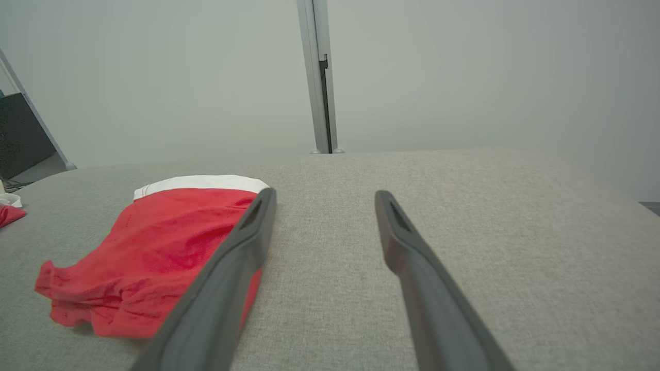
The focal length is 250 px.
Query: Say the depth of the spot at pixel (77, 118). Roughly is fine.
Result: 80 cm.
Query: how far the spot at pixel (283, 181) from the spot at pixel (431, 59)
Roughly is fine.
Result: 47 cm.
Query: Is the spot at pixel (274, 29) more in the foreground than the spot at pixel (283, 181)?
Result: No.
